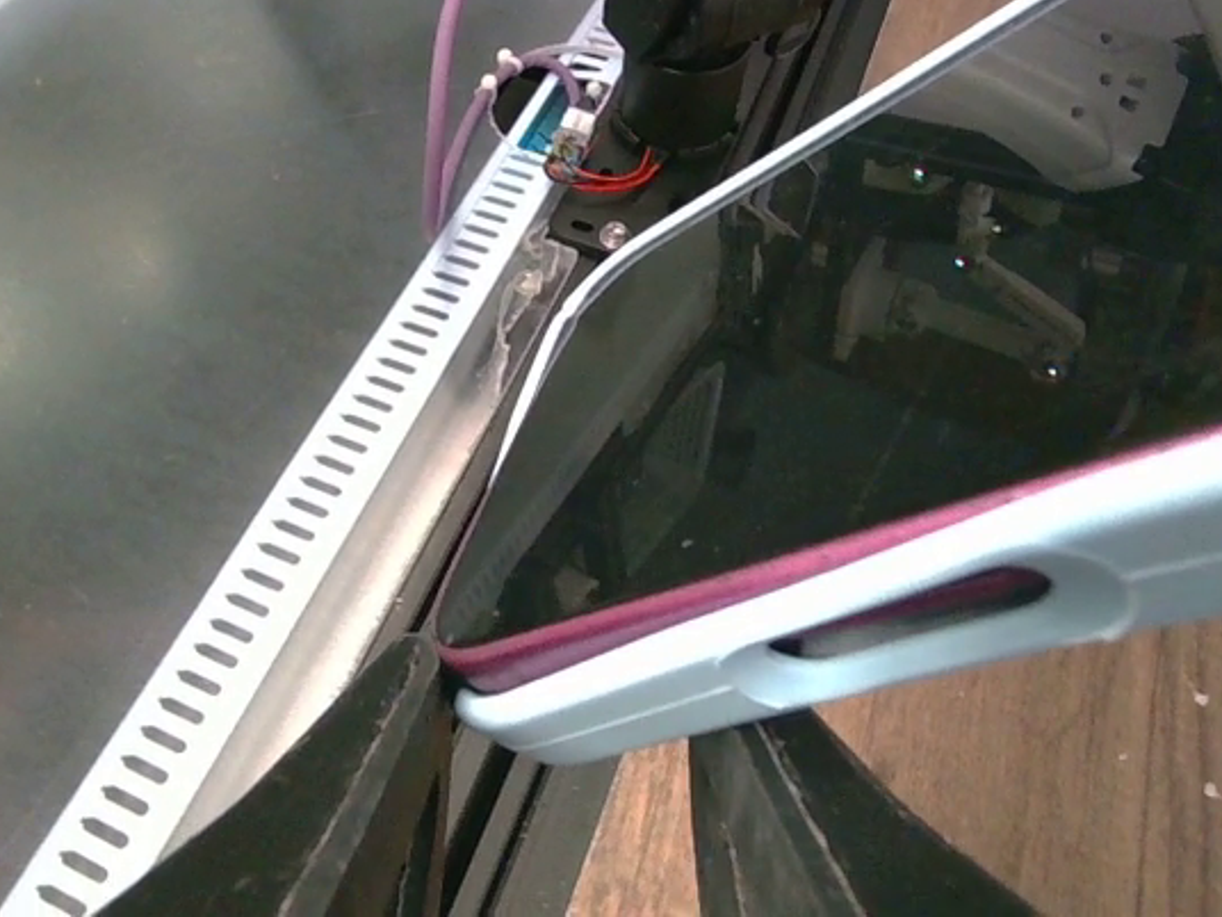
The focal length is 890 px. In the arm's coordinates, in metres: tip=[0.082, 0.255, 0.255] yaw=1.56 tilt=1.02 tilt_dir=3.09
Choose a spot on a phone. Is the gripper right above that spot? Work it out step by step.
Phone: at (924, 409)
Where the gripper would land: (573, 690)
Gap right in the picture ≈ 0.024 m
Gap up in the picture ≈ 0.011 m
Picture right, in the arm's axes = (cos(yaw), sin(yaw)) = (cos(1.56), sin(1.56)) = (0.011, 1.000)
Picture up, in the arm's axes = (-sin(yaw), cos(yaw)) = (-1.000, 0.011)
Move = gap right × picture right + gap up × picture up = 0.024 × (0.011, 1.000) + 0.011 × (-1.000, 0.011) = (-0.011, 0.024) m
New position = tip + move = (0.082, 0.255) + (-0.011, 0.024) = (0.071, 0.279) m
Distance to move = √((-0.011)² + 0.024²) = 0.026 m
Lined up (within 0.02 m)? 0.026 ≥ 0.02, so no
